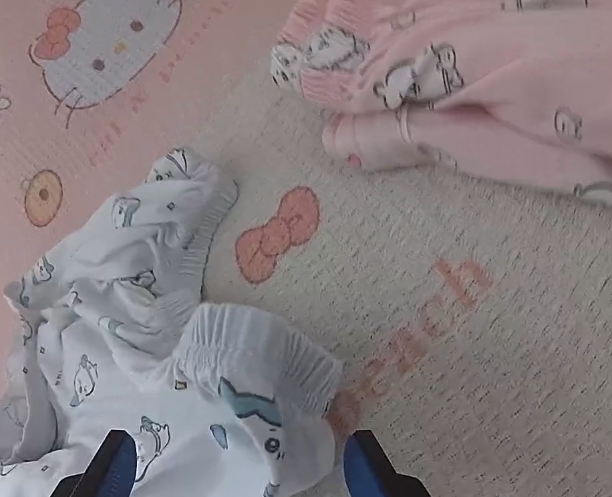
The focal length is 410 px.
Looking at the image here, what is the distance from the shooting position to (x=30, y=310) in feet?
0.93

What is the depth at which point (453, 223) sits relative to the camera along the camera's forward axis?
0.516 feet

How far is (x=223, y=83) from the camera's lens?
297 mm

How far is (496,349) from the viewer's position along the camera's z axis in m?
0.13

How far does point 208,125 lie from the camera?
0.938 ft

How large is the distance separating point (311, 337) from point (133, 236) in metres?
0.12

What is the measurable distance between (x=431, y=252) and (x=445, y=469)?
0.08 metres

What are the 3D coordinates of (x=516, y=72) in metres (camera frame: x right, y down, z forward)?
(0.072, -0.062, 0.118)

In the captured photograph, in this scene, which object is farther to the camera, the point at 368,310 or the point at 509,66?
the point at 368,310

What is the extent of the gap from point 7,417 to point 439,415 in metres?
0.31

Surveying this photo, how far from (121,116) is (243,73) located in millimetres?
182

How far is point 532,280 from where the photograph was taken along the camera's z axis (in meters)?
0.13

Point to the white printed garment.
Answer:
[164,387]

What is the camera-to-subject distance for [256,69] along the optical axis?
0.28 m

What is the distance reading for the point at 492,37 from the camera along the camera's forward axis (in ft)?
0.40

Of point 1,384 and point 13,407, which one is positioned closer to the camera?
point 13,407

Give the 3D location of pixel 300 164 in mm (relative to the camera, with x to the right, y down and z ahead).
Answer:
(-2, -45, 217)

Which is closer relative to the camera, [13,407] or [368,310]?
[368,310]
